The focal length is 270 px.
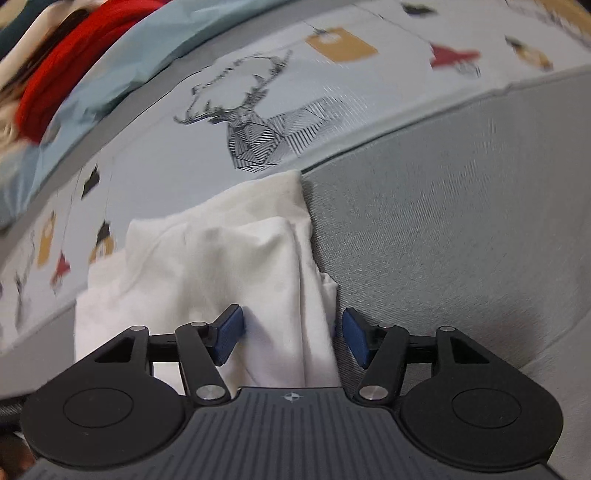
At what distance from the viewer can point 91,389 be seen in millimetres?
48

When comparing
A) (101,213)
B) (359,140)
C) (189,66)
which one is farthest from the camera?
(189,66)

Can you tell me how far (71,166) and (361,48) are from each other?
2.116 feet

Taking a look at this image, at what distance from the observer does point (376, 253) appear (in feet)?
0.575

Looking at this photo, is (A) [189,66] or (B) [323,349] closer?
(B) [323,349]

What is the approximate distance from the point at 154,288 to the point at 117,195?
23.8cm

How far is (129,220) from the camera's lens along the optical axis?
0.936ft

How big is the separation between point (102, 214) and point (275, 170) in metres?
0.269

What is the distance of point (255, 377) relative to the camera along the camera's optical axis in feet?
0.424

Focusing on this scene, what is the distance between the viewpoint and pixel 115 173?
1.143ft

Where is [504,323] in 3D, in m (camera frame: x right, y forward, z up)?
(0.128, 0.128, -0.046)

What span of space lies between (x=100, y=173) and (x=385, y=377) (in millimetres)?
498

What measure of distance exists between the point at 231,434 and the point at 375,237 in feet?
0.515

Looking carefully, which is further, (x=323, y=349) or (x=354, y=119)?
(x=354, y=119)

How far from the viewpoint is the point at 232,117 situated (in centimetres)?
28.5

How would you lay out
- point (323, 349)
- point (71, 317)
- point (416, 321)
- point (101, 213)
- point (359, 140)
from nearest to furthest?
point (323, 349)
point (416, 321)
point (359, 140)
point (71, 317)
point (101, 213)

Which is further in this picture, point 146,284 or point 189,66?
point 189,66

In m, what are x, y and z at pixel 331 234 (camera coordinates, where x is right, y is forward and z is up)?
(0.026, 0.191, 0.010)

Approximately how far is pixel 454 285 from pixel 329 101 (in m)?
0.203

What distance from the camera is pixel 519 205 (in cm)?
14.8

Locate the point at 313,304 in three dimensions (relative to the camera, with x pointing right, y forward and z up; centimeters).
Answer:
(1.0, 14.0, -2.8)

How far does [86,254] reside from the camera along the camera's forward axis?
0.992 feet

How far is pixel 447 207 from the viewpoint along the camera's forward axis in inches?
6.62
